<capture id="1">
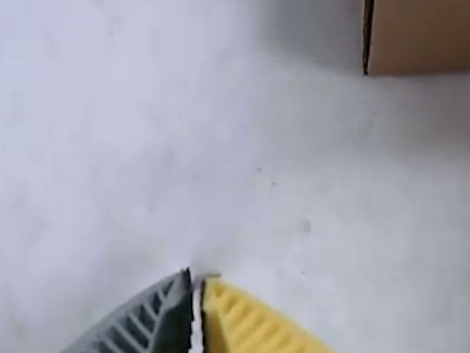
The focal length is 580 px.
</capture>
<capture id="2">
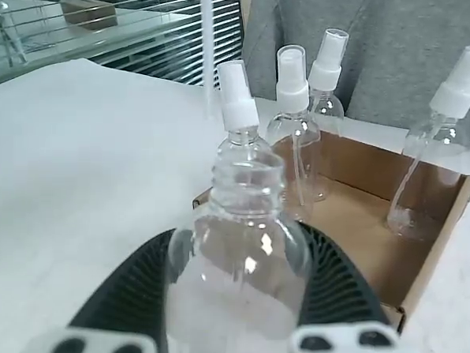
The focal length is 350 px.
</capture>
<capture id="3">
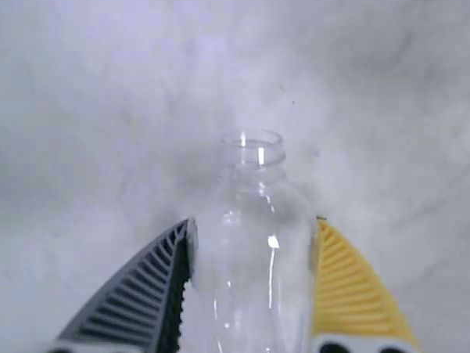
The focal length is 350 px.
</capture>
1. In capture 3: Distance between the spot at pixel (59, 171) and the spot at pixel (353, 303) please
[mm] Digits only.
111
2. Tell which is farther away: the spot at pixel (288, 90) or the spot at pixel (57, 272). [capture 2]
spot at pixel (57, 272)
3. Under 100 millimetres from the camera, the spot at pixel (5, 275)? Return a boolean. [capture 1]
False
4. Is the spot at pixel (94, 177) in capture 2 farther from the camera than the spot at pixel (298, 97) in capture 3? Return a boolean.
True
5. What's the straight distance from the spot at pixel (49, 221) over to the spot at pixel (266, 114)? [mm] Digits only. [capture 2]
292
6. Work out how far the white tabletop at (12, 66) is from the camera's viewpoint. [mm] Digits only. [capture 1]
241
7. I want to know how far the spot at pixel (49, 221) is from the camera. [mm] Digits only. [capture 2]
324
